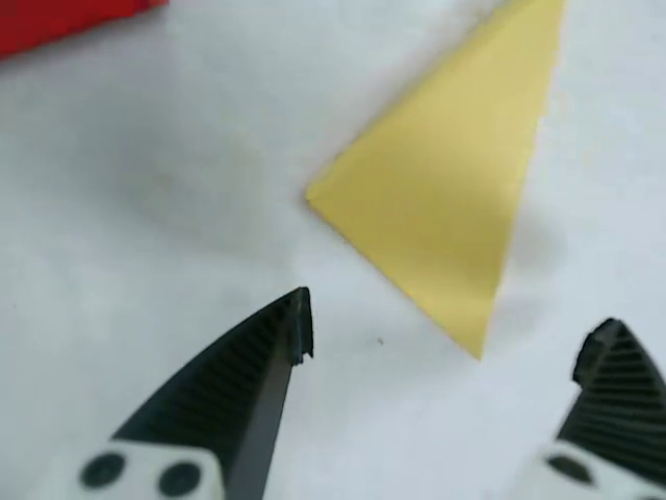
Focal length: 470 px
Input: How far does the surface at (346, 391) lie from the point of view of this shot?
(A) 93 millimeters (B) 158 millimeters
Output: (B)
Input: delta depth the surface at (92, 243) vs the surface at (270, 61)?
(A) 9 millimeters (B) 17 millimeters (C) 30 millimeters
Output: (C)
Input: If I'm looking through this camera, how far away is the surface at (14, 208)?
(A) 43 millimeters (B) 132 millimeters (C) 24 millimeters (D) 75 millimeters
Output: (B)
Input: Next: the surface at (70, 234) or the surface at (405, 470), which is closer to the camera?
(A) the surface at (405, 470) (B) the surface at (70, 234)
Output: (B)
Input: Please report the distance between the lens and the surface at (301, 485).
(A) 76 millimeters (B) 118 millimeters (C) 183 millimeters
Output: (C)
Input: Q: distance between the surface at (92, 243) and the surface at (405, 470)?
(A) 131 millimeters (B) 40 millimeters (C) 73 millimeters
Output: (A)
